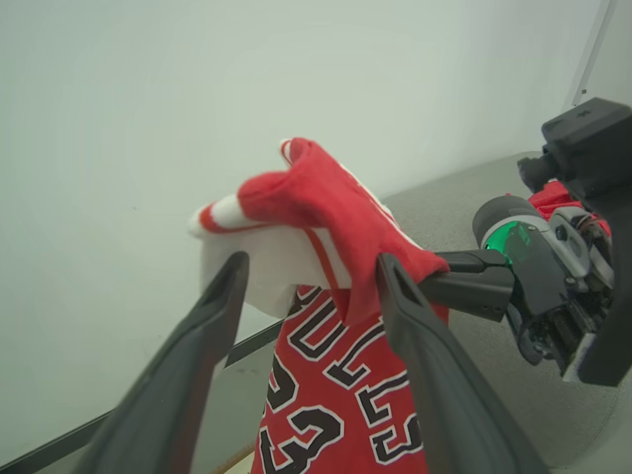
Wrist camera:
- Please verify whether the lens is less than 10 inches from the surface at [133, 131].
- no
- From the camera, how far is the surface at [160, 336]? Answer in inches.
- 22.9 inches
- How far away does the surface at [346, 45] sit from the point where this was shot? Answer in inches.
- 22.6 inches
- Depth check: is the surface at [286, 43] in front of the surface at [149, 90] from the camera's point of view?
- no
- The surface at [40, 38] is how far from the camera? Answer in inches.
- 12.3 inches
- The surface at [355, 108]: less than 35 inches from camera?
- yes
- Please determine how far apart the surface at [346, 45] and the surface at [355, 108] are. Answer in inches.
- 4.7 inches
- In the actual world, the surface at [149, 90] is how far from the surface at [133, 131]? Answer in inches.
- 2.2 inches
